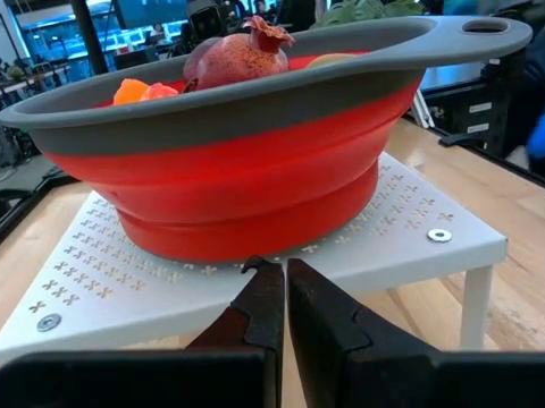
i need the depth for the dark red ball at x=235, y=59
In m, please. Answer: About 0.159 m.
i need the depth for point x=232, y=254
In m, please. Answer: About 0.156 m.
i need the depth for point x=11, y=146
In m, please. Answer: About 4.458 m.
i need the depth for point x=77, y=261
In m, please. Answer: About 0.190 m.
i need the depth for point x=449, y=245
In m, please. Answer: About 0.161 m.
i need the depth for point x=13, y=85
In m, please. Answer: About 4.803 m.
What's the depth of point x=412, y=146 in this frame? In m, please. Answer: About 0.617 m.
